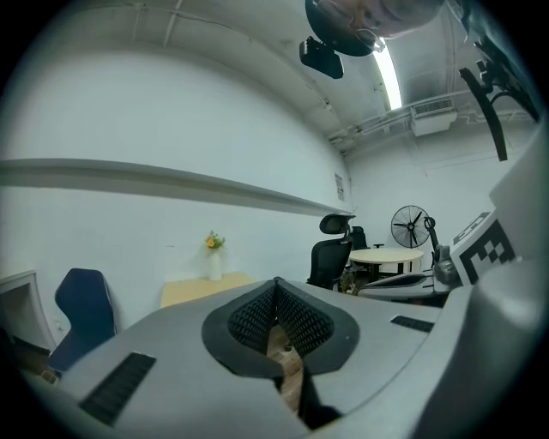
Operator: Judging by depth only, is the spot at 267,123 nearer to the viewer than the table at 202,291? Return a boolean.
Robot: False
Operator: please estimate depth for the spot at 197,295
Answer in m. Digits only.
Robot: 0.618
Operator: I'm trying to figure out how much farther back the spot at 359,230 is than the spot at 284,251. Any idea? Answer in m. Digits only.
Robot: 1.281
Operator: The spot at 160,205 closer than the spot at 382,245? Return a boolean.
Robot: True
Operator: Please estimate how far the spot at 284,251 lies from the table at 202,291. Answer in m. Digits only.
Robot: 0.995
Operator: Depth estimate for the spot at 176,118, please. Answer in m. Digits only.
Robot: 0.703
